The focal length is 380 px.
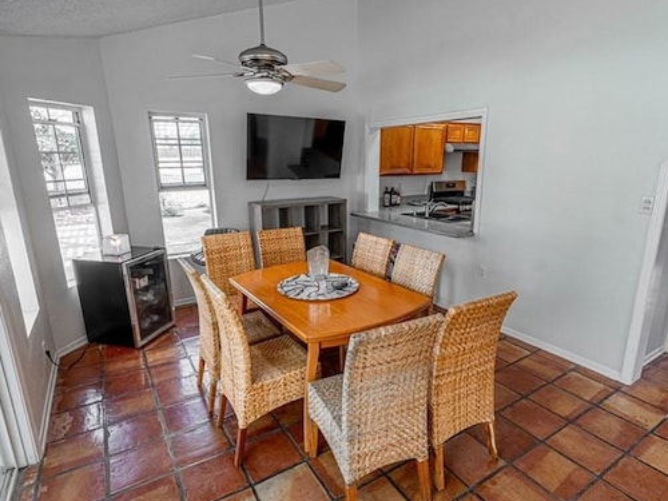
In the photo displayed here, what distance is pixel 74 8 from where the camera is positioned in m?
2.43

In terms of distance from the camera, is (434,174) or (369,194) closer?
(369,194)

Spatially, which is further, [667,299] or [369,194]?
[369,194]

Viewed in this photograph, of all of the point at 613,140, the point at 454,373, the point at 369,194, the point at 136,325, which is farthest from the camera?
the point at 369,194

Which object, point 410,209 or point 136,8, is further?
point 410,209

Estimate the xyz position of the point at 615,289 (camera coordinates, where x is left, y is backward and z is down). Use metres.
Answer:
(-1.97, -2.61, 0.27)

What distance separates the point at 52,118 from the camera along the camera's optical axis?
10.1 ft

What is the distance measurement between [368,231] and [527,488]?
346 cm

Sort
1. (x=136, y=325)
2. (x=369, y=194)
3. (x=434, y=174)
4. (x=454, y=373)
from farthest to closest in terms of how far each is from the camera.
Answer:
(x=434, y=174) > (x=369, y=194) > (x=136, y=325) > (x=454, y=373)

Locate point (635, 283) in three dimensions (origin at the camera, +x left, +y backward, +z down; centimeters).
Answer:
(-202, -251, 23)

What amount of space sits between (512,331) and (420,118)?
224 centimetres

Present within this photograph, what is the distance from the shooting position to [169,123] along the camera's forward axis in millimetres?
3846

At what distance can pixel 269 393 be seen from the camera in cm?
193

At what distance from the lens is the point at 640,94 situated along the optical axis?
2.34 meters

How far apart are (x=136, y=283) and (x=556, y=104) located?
3564mm

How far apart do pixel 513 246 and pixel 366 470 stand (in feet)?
7.76

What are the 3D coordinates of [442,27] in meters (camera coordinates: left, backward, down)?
(-1.00, -3.52, -2.04)

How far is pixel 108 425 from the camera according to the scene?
2303mm

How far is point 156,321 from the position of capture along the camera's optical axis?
11.3 feet

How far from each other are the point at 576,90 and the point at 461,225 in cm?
153

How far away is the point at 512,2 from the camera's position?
2.94 m

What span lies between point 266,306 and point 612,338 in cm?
245

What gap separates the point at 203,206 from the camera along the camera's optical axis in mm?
4187
